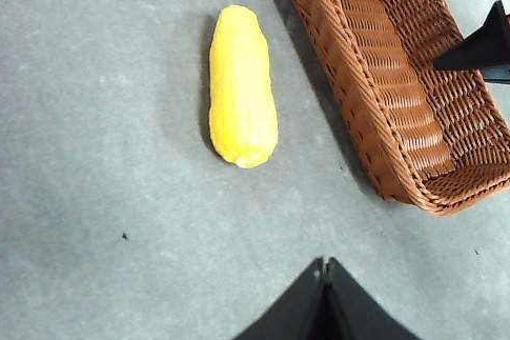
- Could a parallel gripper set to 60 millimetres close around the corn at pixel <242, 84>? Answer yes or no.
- Yes
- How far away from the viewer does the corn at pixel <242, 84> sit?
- 33 centimetres
